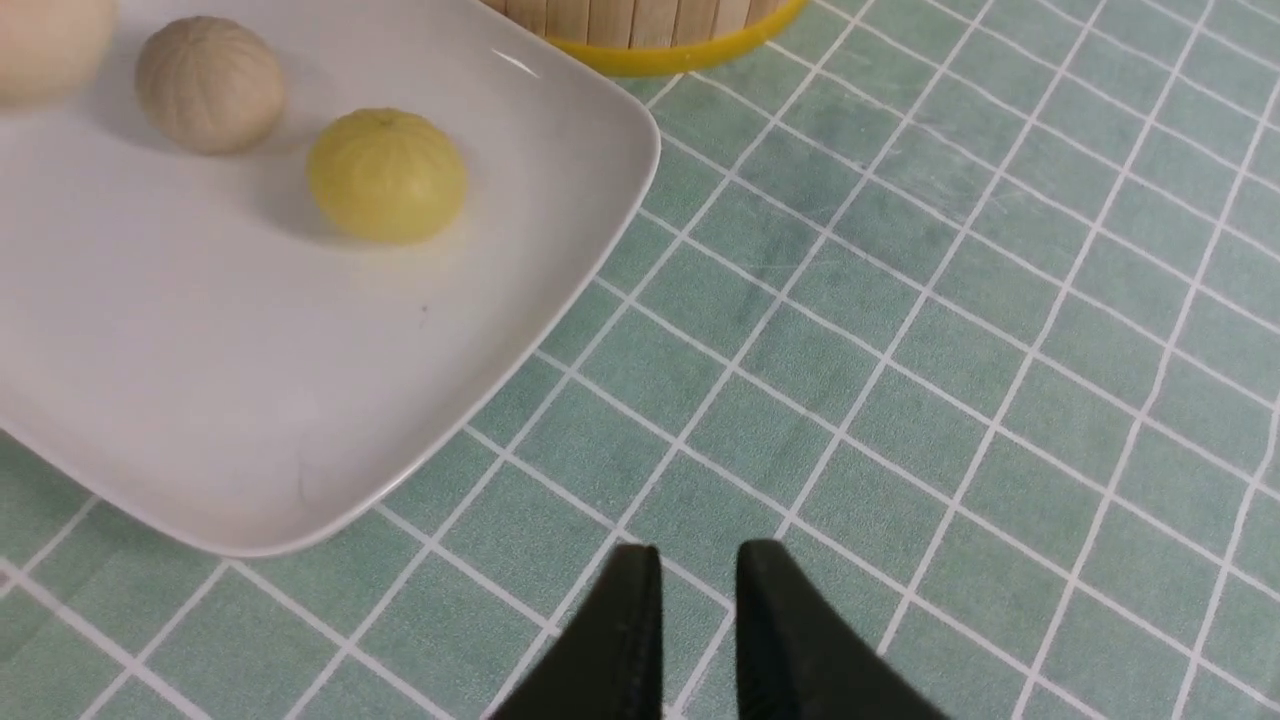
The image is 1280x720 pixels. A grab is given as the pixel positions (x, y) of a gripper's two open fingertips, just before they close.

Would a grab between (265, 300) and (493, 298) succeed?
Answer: No

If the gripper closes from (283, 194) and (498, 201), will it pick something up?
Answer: Yes

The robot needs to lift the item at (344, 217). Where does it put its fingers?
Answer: [[287, 216], [493, 177]]

